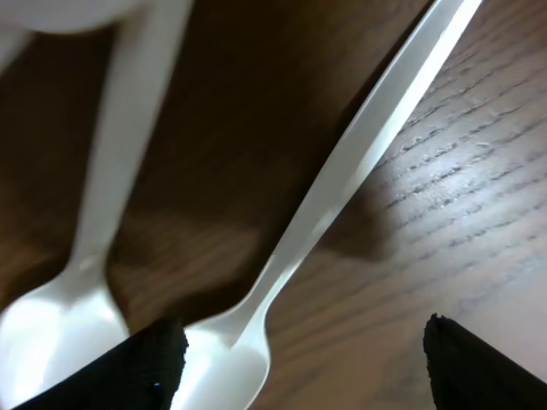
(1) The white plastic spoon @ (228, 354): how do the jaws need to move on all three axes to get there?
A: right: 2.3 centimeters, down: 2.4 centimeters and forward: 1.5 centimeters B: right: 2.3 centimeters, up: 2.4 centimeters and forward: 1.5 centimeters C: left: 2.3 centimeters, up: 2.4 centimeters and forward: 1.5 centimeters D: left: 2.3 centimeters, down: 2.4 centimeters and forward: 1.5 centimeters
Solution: D
